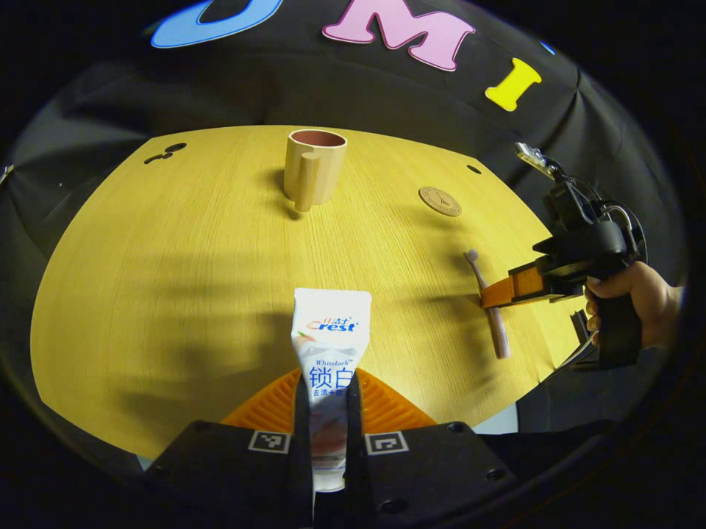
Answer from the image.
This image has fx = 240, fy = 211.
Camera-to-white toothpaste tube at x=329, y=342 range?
12.1 centimetres

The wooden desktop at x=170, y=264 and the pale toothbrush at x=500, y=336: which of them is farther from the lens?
The pale toothbrush

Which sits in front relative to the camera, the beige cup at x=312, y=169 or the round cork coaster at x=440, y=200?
The beige cup

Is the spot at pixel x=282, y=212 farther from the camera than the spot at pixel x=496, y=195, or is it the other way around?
The spot at pixel x=496, y=195

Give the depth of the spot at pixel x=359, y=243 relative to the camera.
28.6 centimetres

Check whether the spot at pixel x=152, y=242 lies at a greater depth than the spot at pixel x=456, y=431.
Yes

